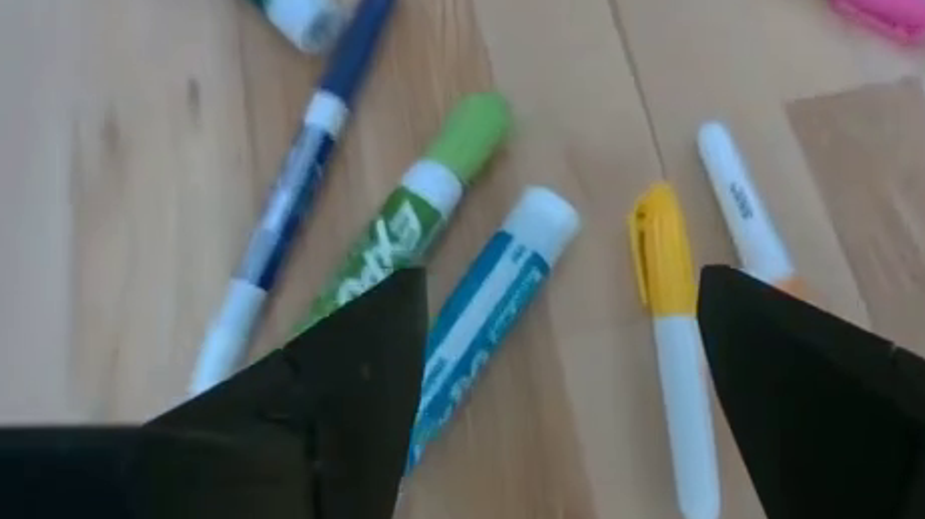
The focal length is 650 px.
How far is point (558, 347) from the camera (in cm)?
17.6
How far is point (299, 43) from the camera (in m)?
0.200
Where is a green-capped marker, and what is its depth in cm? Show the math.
Pixel: (400, 233)
Edges: (384, 205), (432, 241)
Size in the image = sqrt((432 - 384)^2 + (241 - 205)^2) = 60 px
True size: about 1.6 cm
Distance from the camera = focal length * true size / size in the image = 650 * 1.6 / 60 = 17.3 cm
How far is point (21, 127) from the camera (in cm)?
19.9
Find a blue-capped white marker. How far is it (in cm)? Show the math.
Pixel: (494, 291)
Edges: (445, 306), (498, 342)
Size in the image = sqrt((498 - 445)^2 + (342 - 306)^2) = 64 px
True size: about 1.6 cm
Distance from the camera = focal length * true size / size in the image = 650 * 1.6 / 64 = 16.2 cm
